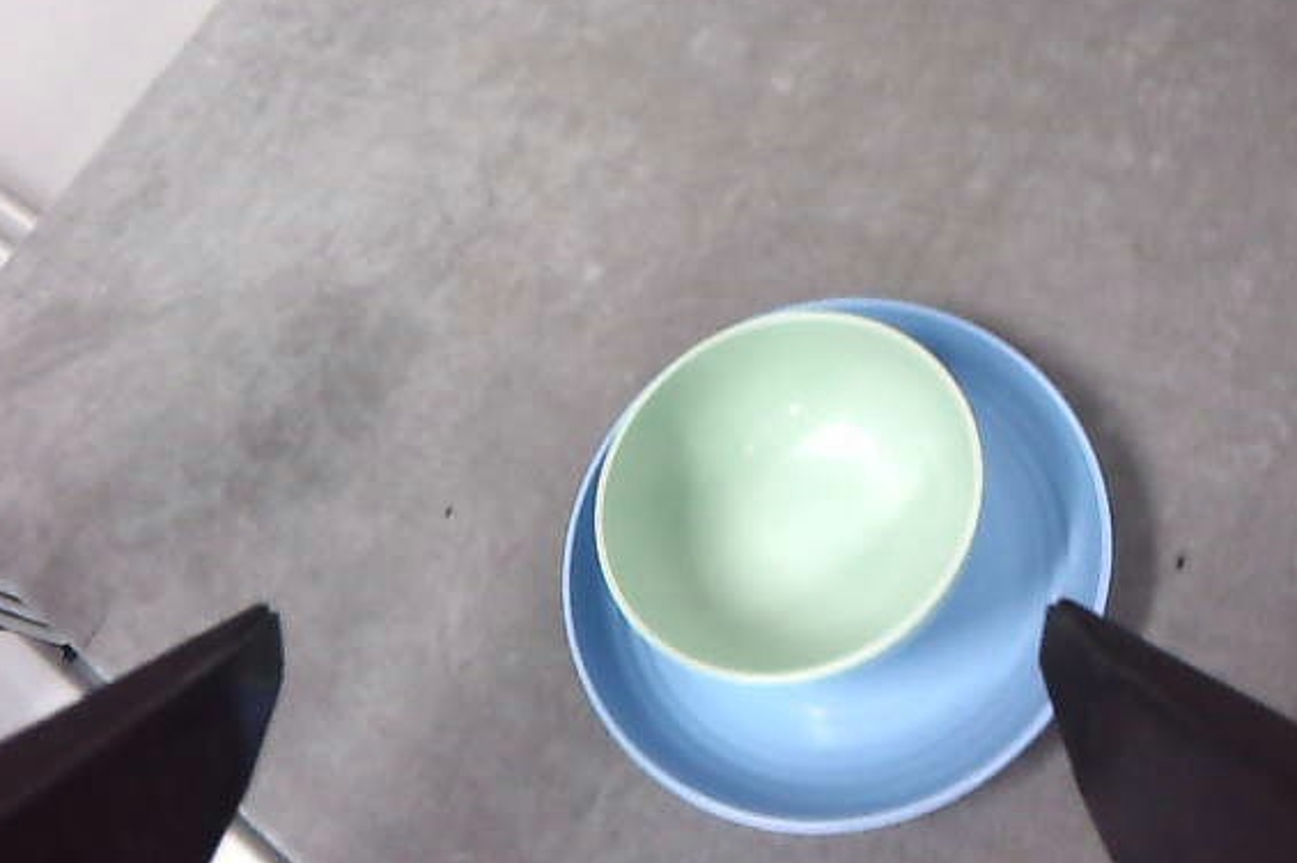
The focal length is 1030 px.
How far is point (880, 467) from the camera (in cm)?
39.6
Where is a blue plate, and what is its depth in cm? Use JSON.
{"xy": [864, 747], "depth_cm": 34.8}
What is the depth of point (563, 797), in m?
0.390
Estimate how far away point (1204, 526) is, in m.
0.344
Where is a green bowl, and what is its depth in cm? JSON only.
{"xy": [793, 476], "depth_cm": 40.7}
